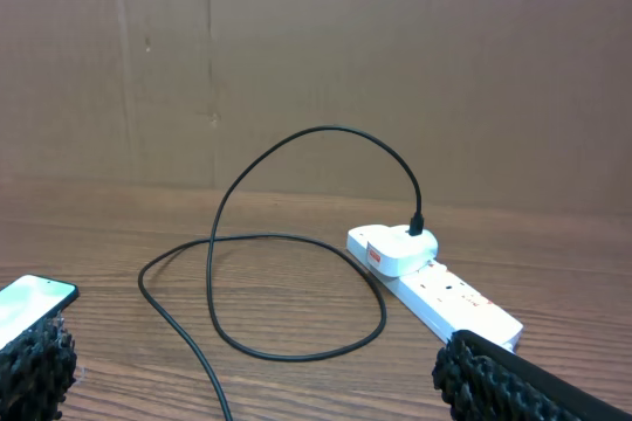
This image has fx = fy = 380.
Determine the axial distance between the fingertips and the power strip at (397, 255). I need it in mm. Approx. 252 millimetres.
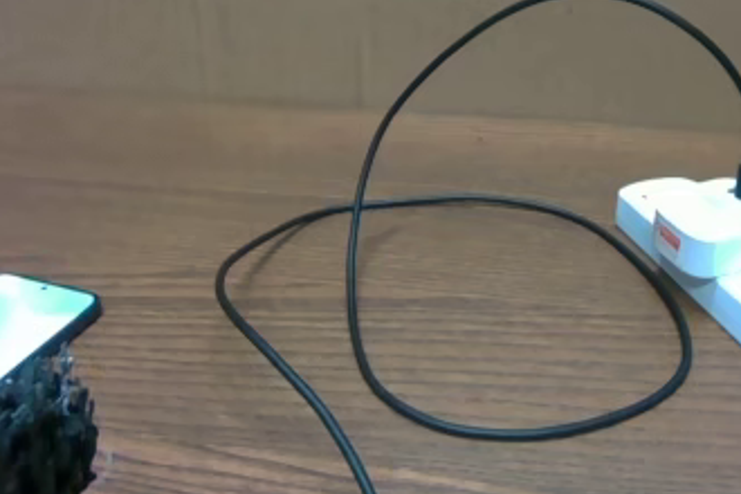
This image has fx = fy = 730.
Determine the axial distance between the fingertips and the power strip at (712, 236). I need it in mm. Approx. 252 millimetres.
